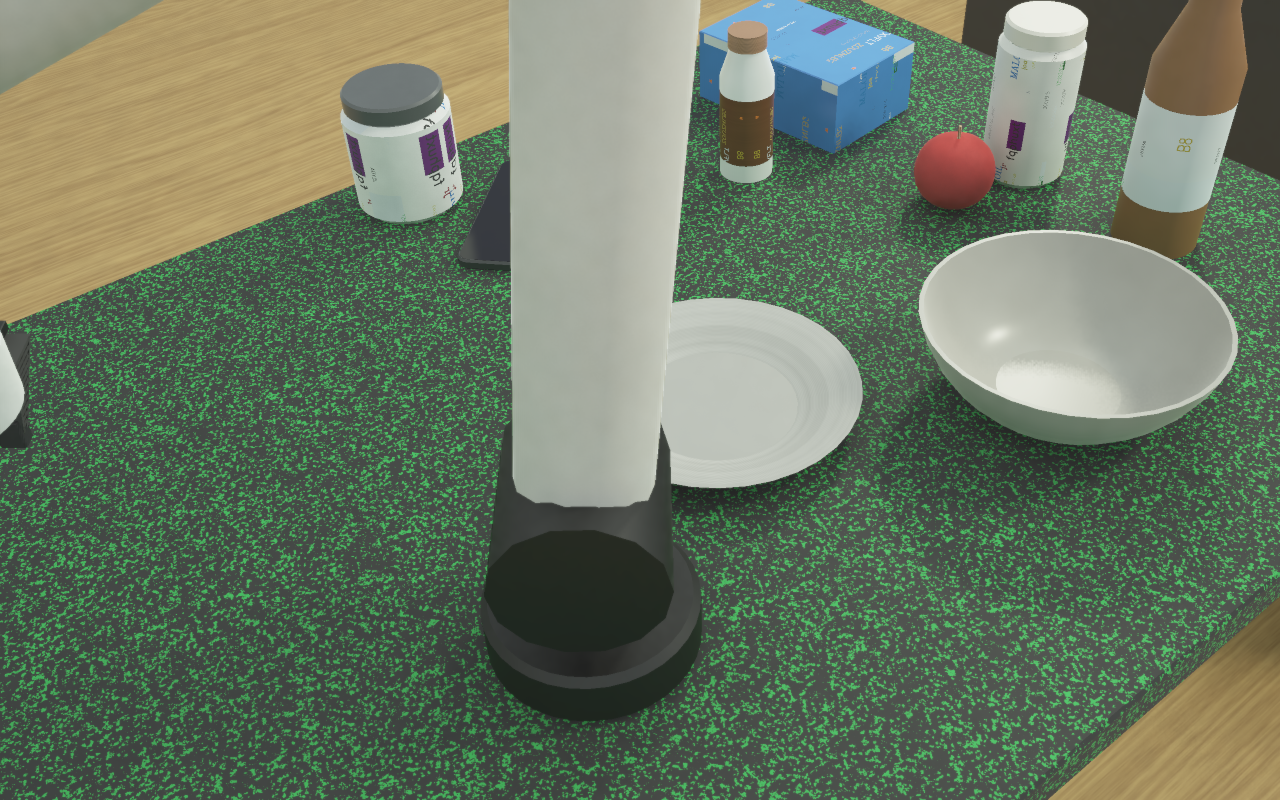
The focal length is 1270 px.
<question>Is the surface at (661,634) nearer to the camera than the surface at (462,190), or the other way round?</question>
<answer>surface at (661,634)</answer>
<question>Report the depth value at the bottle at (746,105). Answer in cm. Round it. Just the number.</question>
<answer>97</answer>
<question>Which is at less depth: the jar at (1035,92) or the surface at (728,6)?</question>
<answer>jar at (1035,92)</answer>
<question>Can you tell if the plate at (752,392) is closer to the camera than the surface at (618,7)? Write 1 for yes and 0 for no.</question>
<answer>0</answer>
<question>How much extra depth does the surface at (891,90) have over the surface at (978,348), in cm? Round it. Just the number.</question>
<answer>23</answer>
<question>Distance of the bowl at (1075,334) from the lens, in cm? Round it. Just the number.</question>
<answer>84</answer>
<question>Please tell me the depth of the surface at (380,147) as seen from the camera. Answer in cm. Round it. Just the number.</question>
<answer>94</answer>
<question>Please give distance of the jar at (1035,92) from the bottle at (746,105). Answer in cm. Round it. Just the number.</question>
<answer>21</answer>
